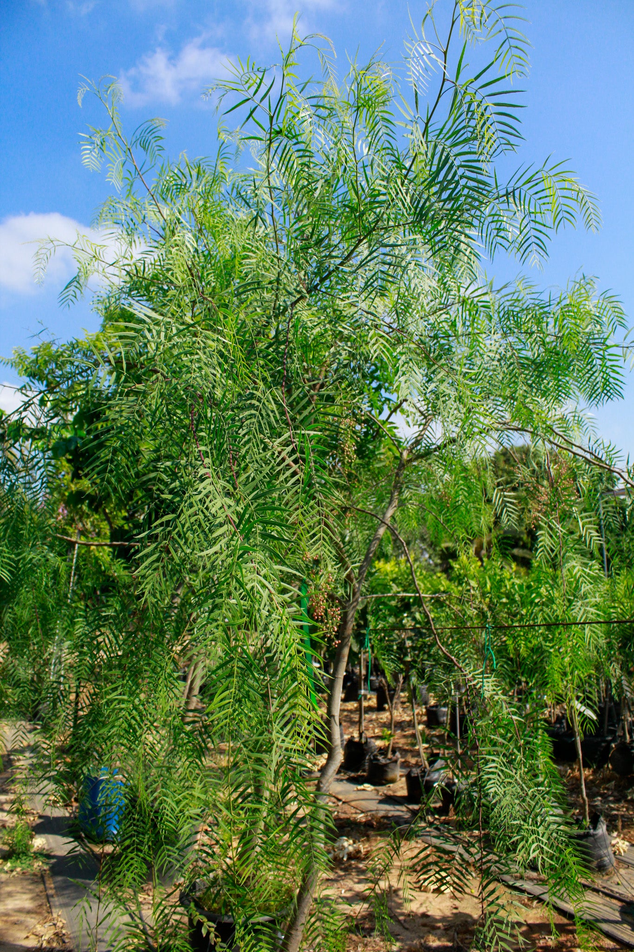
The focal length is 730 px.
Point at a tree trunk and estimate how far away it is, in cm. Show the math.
Pixel: (349, 632)
Edges: (317, 789), (406, 449)
Apparent span = sqrt((406 - 317)^2 + (789 - 449)^2) = 351 px
Physical span: about 118.4 cm
Distance = focal length * physical span / apparent span = 730 * 118.4 / 351 = 246.2 cm
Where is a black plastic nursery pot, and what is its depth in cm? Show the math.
Pixel: (595, 844)
Edges: (590, 817), (602, 872)
Apparent span = sqrt((602 - 590)^2 + (872 - 817)^2) = 56 px
Physical span: about 30.4 cm
Distance = focal length * physical span / apparent span = 730 * 30.4 / 56 = 396.3 cm
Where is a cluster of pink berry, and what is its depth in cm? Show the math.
Pixel: (325, 607)
Edges: (312, 573), (332, 644)
Apparent span = sqrt((332 - 312)^2 + (644 - 573)^2) = 74 px
Physical span: about 23.2 cm
Distance = focal length * physical span / apparent span = 730 * 23.2 / 74 = 228.9 cm
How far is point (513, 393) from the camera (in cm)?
228.1
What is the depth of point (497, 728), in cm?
195.0
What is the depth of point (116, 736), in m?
1.553
